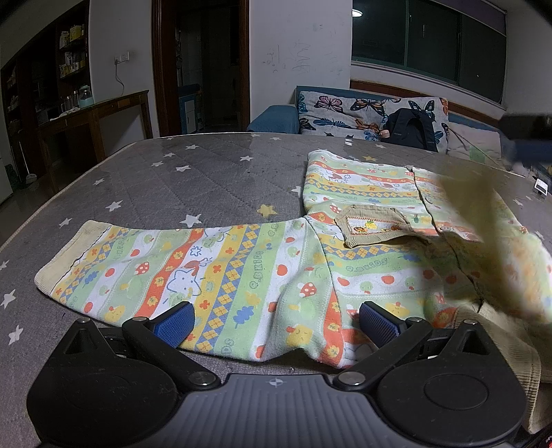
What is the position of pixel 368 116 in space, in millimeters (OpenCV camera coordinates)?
(590, -809, 1465)

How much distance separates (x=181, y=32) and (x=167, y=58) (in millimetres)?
1809

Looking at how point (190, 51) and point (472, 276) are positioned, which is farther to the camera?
point (190, 51)

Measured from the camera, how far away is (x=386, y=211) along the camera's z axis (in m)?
0.221

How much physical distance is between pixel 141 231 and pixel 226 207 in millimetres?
88

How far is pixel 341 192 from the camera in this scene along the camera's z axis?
268 mm

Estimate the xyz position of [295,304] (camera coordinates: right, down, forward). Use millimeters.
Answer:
(9, 32, 128)

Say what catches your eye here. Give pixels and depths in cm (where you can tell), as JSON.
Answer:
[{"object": "butterfly-print cushion", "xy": [341, 110], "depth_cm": 149.0}, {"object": "ceiling lamp", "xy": [357, 12]}, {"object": "blue sofa", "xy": [272, 119], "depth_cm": 119.1}, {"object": "wooden doorway", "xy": [203, 65], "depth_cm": 298.4}, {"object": "dark window", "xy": [427, 41]}]

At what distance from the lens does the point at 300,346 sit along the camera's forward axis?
0.111 m

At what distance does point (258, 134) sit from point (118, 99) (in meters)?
1.621

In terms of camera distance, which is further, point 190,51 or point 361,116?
point 190,51

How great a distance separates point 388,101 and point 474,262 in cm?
169.7

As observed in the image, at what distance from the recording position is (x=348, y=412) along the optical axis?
0.047 meters

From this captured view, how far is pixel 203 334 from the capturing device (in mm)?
129

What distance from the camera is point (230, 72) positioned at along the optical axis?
2.953 meters

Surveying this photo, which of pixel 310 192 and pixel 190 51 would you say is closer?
pixel 310 192

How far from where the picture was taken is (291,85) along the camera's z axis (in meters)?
1.645

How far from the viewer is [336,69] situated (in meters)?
1.538
